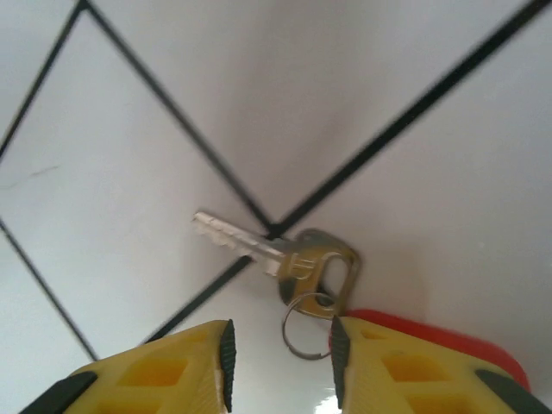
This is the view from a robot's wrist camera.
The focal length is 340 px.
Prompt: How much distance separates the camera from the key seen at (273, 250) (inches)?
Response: 4 in

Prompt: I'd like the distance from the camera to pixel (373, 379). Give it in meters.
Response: 0.06 m

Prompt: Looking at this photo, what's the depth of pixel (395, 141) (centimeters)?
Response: 8 cm

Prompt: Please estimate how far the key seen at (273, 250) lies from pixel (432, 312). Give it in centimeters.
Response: 5 cm

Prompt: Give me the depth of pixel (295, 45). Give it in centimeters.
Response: 9 cm

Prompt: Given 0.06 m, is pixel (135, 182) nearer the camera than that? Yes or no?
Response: no

